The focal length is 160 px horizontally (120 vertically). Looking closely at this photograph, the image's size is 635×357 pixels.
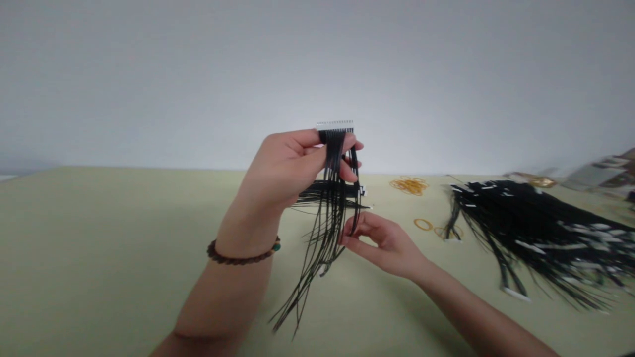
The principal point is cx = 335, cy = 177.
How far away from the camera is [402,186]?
59.6 centimetres

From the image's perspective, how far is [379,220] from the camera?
7.73 inches

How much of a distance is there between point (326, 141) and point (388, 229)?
0.153m

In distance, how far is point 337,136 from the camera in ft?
0.423

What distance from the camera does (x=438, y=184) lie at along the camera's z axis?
24.87 inches

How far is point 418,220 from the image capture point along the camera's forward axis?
42.4 cm

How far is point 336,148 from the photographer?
0.126 m

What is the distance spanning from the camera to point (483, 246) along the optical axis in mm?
365

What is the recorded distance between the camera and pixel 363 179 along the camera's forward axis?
598 mm

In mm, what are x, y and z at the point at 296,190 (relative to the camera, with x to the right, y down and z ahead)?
(-30, 13, 121)

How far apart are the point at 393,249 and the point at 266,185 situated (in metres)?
0.165

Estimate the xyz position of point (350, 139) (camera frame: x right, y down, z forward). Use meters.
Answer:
(0.013, -0.043, 0.132)

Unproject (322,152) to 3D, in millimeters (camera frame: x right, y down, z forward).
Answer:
(-10, -27, 125)

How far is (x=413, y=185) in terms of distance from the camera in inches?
24.06
